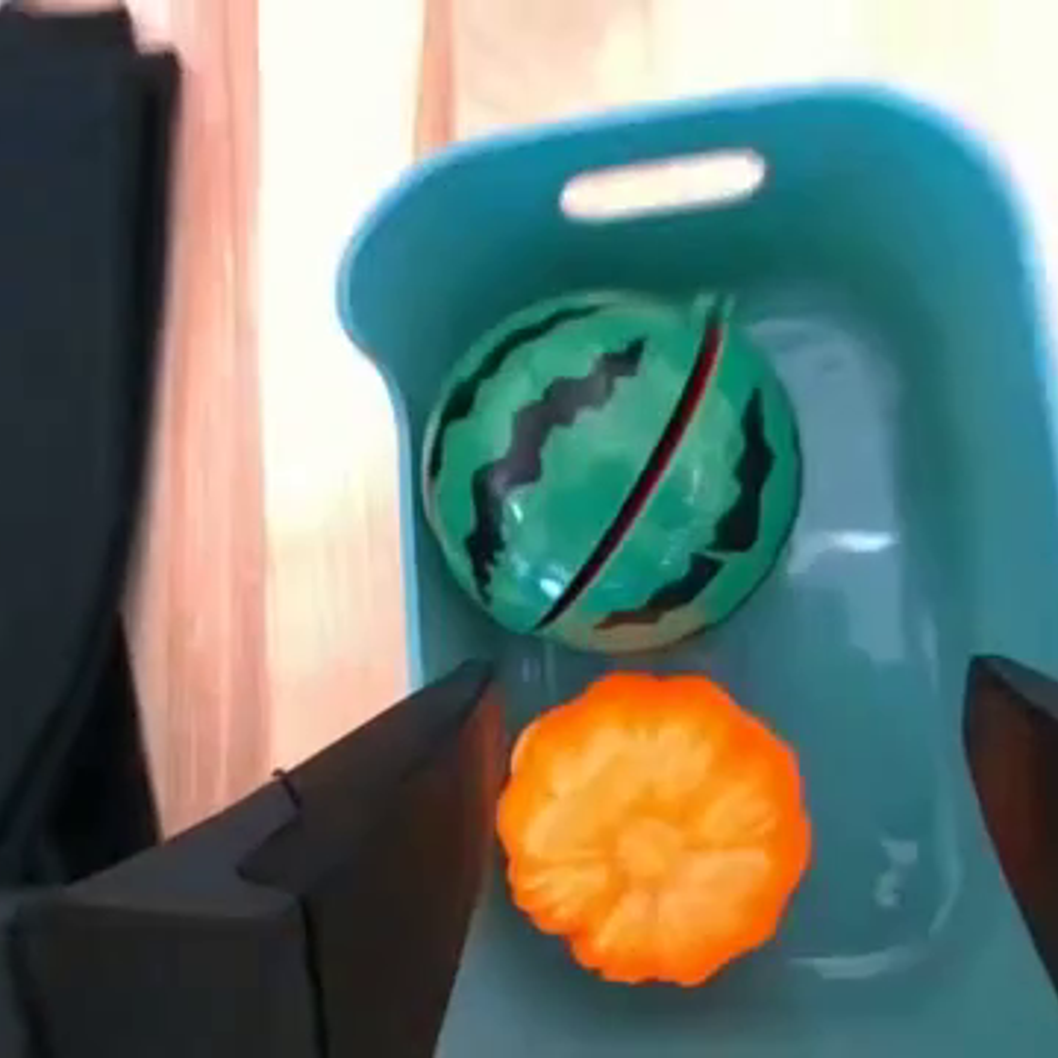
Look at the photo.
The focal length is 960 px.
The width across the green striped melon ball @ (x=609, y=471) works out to six centimetres.
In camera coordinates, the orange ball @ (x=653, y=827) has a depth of fourteen centimetres.
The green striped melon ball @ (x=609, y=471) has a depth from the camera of thirteen centimetres.
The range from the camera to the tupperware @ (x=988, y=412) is fifteen centimetres.
